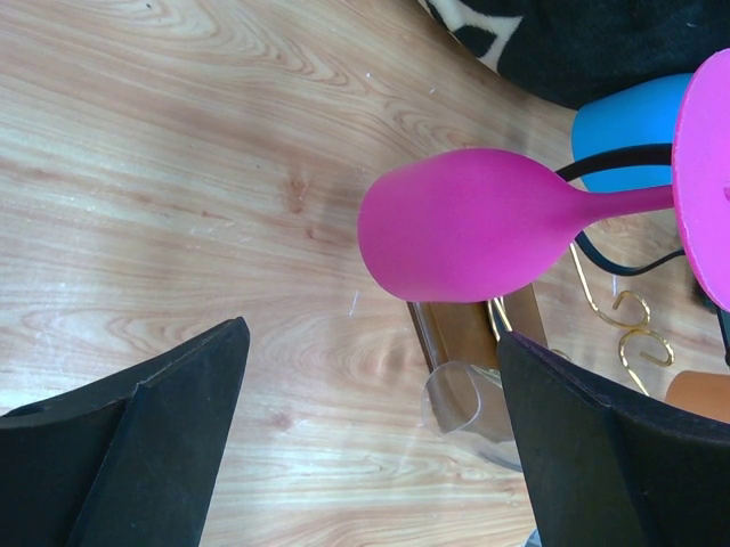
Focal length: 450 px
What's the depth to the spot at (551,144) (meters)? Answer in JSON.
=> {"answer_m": 0.470}
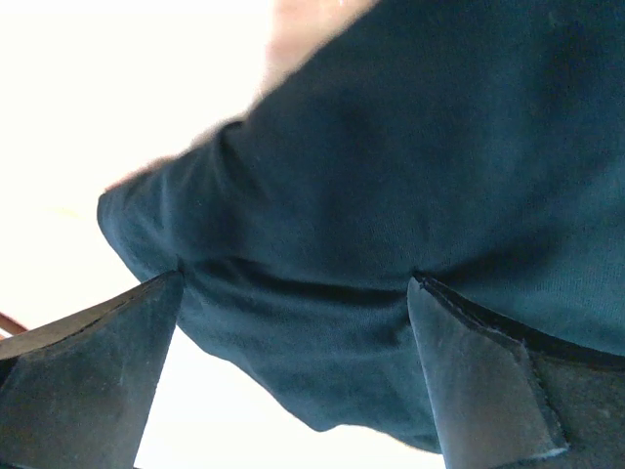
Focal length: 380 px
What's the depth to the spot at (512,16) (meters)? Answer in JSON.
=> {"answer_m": 0.096}
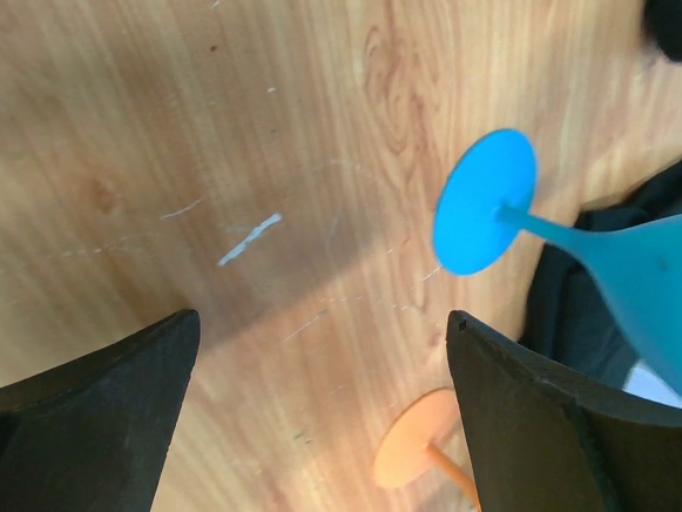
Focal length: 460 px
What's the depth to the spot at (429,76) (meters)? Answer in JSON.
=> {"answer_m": 0.171}
